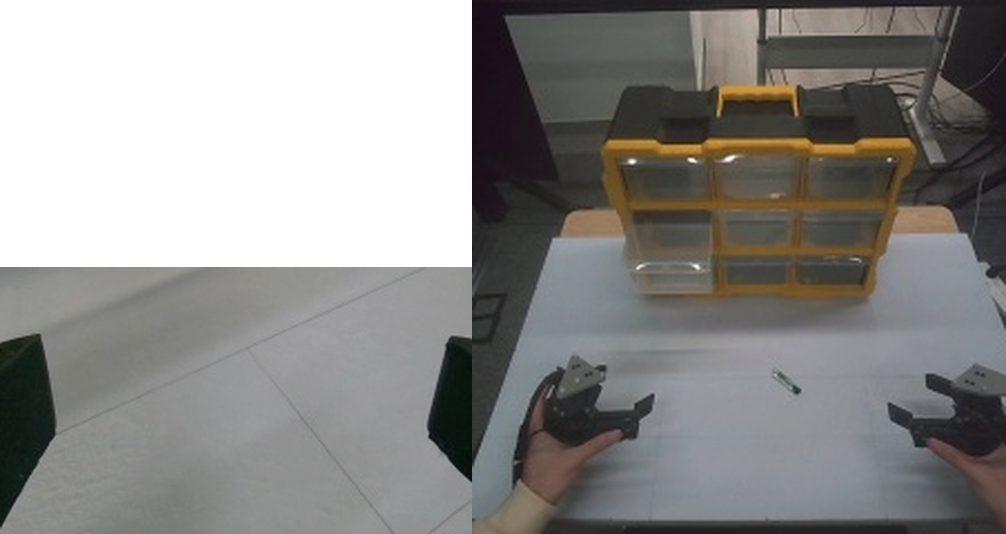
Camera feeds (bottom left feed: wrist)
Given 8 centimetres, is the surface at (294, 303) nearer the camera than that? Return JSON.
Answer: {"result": false}
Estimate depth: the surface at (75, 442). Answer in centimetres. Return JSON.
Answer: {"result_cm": 14}
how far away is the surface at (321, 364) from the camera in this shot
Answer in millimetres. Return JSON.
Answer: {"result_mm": 174}
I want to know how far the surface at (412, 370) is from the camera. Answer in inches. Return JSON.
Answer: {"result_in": 7}
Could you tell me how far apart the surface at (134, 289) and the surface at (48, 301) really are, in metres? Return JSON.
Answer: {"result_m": 0.04}
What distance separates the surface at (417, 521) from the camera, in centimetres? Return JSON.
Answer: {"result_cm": 15}
